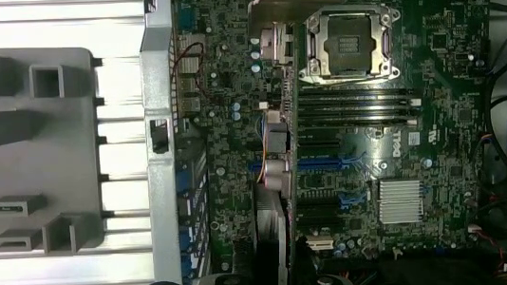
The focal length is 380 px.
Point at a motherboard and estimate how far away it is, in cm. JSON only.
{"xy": [372, 160], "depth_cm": 37.9}
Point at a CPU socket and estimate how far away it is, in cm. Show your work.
Position in the image: (348, 36)
Edges: (307, 45), (390, 45)
Size in the image = 390 - 307 = 83 px
Actual size: about 8.2 cm
Depth = focal length * actual size / size in the image = 380 * 8.2 / 83 = 37.5 cm
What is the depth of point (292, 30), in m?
0.130
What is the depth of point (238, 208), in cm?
38.0
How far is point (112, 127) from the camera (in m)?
0.386
